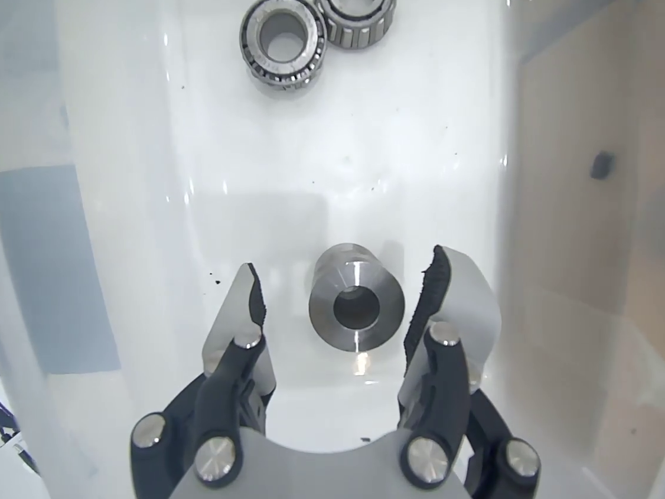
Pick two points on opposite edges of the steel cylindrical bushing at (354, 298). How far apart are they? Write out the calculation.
Physical span ≈ 3.7 cm
Edge pixels: (312, 291), (403, 307)
Apparent span = √((403 − 312)² + (307 − 291)²) = 92 px
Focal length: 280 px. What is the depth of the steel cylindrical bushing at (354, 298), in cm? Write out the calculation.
Distance = focal length × physical span / apparent span = 280 × 3.7 / 92 = 11.3 cm
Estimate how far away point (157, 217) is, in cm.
14.6
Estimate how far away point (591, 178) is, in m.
0.099
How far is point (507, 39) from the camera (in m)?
0.129
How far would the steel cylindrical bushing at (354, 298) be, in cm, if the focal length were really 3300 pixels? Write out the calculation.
Distance = focal length × physical span / apparent span = 3300 × 3.7 / 92 = 132.7 cm
